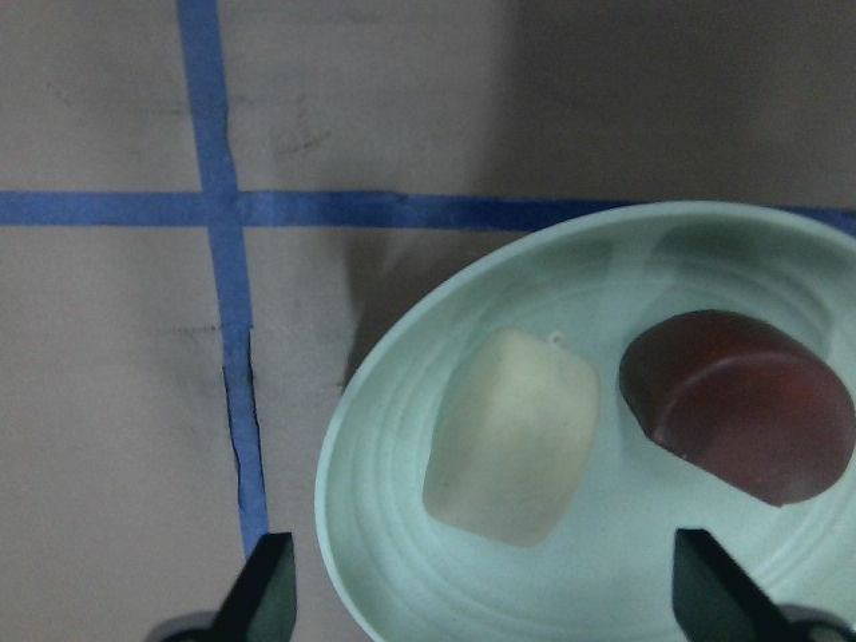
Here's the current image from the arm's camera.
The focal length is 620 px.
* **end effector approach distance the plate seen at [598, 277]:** 26 millimeters
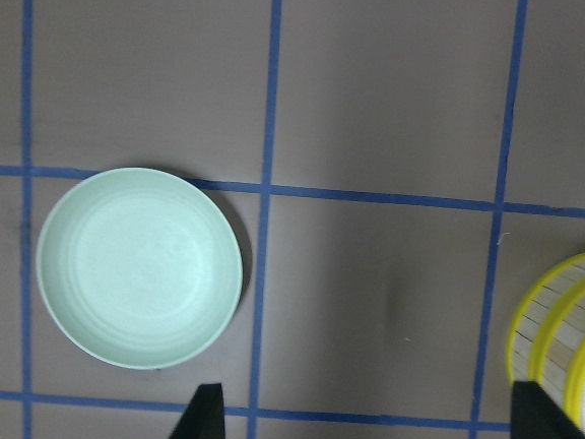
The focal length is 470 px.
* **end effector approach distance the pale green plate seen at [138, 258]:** 325 millimeters
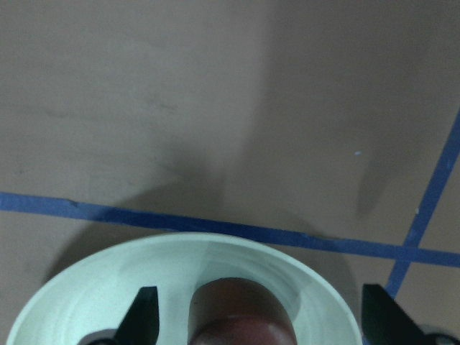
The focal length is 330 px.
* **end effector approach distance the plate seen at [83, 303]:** 25 millimeters
